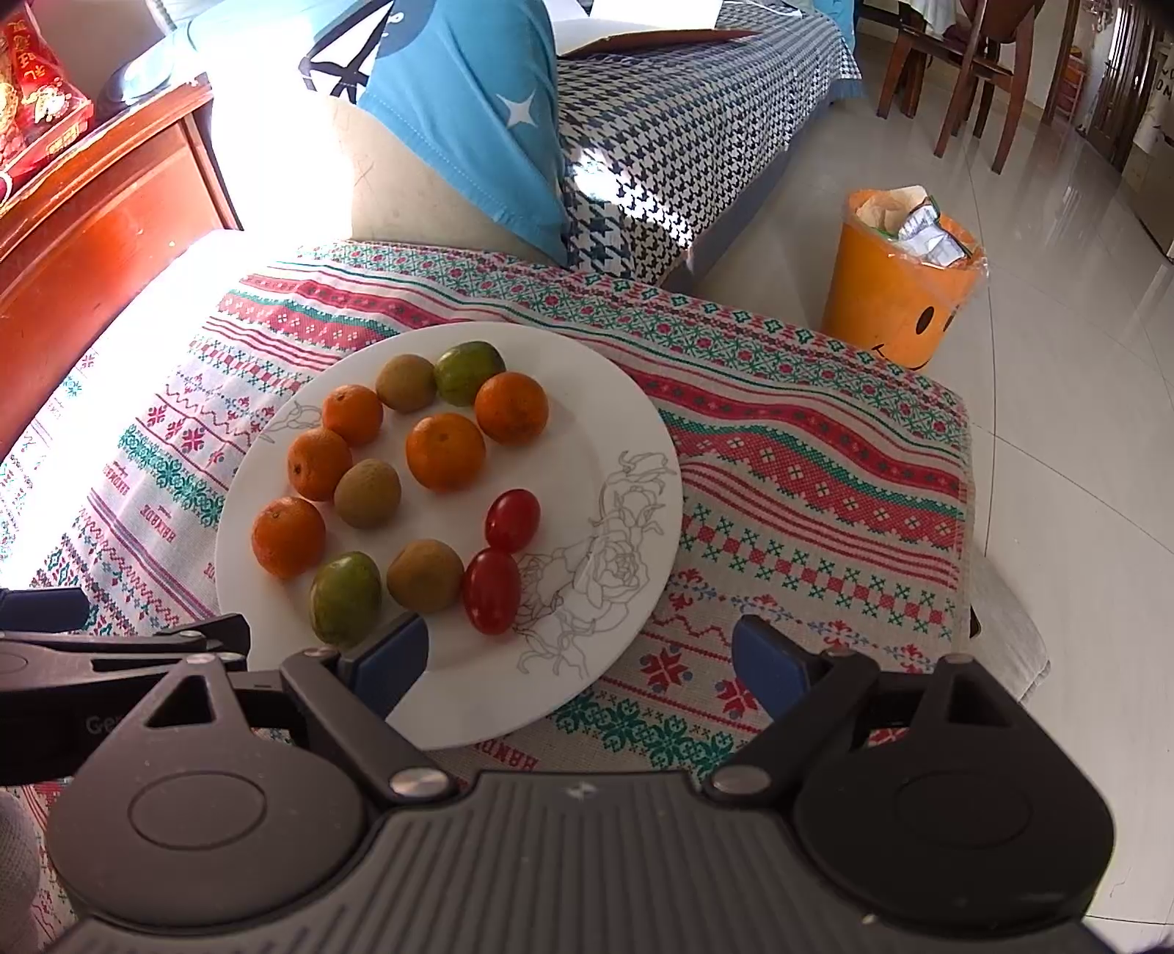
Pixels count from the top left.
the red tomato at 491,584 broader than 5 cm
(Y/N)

N

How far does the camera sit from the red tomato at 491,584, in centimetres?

18.5 cm

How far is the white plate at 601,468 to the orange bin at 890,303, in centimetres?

51.7 cm

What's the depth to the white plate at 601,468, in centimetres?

22.4 cm

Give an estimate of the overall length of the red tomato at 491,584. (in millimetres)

30 mm

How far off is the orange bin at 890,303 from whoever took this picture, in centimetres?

53.6 cm

